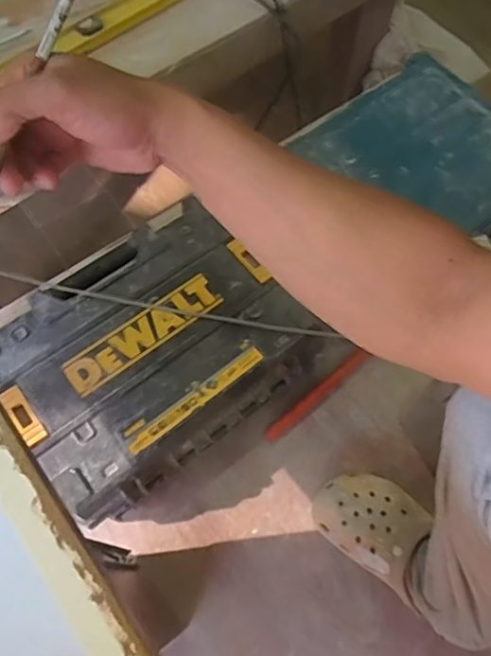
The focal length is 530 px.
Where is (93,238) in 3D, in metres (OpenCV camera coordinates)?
(-0.394, -0.233, 1.376)

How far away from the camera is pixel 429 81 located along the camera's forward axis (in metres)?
0.927

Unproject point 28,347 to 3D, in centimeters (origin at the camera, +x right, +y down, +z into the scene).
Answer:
(-29.9, 2.7, 74.0)

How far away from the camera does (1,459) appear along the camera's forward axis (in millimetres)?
314

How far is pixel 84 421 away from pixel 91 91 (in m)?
0.475

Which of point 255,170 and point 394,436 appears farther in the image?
point 394,436

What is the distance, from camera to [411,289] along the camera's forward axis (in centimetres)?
33.0

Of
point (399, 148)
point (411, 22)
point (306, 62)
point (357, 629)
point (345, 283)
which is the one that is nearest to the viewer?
point (345, 283)

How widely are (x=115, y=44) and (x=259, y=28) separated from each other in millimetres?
249

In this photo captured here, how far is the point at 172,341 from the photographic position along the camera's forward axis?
0.738 meters

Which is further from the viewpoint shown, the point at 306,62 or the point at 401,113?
the point at 306,62

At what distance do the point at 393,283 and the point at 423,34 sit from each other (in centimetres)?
135.9

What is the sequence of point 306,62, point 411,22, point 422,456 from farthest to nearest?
1. point 411,22
2. point 306,62
3. point 422,456

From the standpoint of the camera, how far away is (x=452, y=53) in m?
1.419

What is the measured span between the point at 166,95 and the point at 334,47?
3.470ft

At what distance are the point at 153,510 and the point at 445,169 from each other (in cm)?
69.5

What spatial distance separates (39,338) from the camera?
74.6 cm

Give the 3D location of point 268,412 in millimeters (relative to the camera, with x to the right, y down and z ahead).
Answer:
(34, 125, 803)

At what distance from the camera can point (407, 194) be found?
2.841 feet

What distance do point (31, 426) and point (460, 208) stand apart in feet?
2.331

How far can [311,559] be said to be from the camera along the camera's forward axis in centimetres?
73.7

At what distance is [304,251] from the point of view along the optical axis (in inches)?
13.69

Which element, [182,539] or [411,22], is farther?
[411,22]
